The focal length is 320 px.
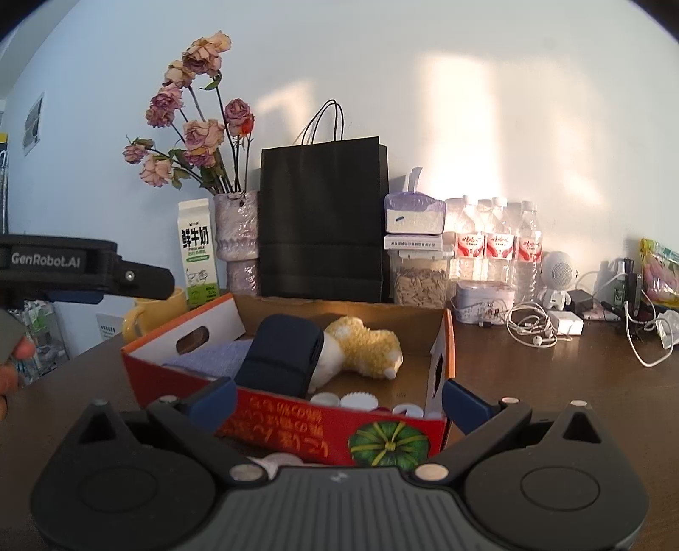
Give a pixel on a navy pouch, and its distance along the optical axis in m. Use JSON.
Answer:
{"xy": [282, 354], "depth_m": 0.304}

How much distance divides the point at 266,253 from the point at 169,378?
16.53 inches

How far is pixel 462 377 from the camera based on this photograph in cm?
36.6

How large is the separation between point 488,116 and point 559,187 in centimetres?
21.2

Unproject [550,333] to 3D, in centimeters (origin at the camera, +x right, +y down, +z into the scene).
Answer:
(35.2, 4.7, 44.3)

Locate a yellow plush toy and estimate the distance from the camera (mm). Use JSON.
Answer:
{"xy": [367, 346], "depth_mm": 351}

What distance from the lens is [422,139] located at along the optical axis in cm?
57.7

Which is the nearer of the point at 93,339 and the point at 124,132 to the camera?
the point at 124,132

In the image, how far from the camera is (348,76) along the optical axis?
0.57 m

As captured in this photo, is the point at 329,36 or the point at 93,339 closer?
the point at 329,36

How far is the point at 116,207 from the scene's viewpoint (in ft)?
2.90

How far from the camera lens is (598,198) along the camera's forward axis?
0.49m

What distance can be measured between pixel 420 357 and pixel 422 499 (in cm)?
38.2

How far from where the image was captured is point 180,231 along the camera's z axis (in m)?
0.59

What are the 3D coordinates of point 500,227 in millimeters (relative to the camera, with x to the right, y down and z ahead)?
(320, -158, 562)

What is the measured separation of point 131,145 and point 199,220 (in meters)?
0.29

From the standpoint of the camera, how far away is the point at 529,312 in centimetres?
52.2

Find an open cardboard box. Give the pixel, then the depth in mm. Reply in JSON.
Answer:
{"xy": [272, 413], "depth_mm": 228}

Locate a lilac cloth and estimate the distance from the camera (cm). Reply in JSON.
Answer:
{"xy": [208, 358], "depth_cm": 31.7}

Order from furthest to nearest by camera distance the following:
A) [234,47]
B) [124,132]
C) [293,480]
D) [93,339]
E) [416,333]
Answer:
[93,339]
[124,132]
[234,47]
[416,333]
[293,480]

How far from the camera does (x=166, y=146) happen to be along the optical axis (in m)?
0.75
